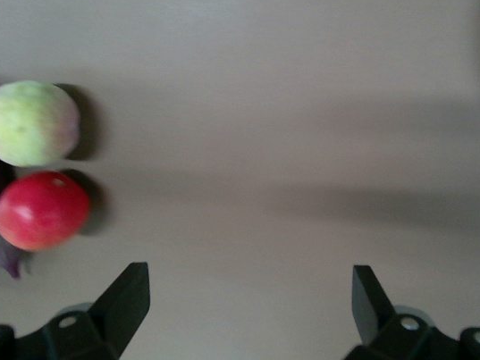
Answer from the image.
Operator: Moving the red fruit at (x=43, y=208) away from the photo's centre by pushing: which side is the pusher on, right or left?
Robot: right
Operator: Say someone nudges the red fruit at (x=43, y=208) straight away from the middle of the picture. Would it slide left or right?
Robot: left
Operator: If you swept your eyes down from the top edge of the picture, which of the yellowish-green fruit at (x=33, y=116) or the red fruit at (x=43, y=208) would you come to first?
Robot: the yellowish-green fruit
